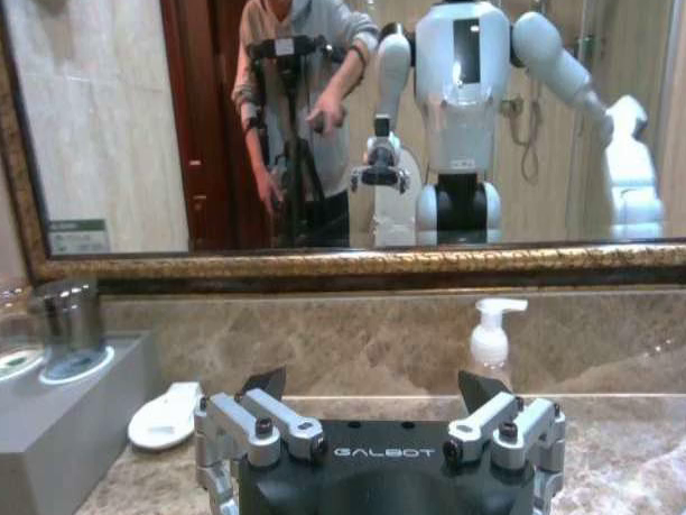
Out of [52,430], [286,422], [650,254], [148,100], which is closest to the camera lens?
[286,422]

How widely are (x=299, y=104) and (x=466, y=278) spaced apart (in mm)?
1128

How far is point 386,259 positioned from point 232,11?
160.5 cm

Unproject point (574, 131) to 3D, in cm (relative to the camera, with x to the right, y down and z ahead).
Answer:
(162.6, -66.2, 248.5)

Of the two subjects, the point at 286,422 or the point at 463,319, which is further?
the point at 463,319

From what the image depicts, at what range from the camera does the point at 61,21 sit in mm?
747

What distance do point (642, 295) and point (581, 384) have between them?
0.404ft

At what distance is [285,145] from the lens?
1493 mm

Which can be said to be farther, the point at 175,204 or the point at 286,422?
the point at 175,204

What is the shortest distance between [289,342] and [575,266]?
413 millimetres

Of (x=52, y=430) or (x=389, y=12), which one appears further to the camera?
(x=389, y=12)

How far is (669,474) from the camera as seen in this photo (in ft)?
1.325

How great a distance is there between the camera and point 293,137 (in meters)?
1.474

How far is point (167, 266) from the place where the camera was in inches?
21.27

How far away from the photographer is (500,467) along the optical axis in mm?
116

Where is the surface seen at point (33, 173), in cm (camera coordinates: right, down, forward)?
(-44.9, -9.1, 54.0)

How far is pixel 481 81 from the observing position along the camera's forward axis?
1018 mm

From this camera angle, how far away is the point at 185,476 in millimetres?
453

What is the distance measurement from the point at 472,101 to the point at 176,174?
888mm

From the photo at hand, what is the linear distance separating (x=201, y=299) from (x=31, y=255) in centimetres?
25.7

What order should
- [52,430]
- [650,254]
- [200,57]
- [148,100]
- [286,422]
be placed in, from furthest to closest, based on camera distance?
[200,57] → [148,100] → [650,254] → [52,430] → [286,422]

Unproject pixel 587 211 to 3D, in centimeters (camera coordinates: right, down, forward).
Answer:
(173.8, -24.5, 250.6)

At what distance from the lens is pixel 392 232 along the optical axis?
2436 mm
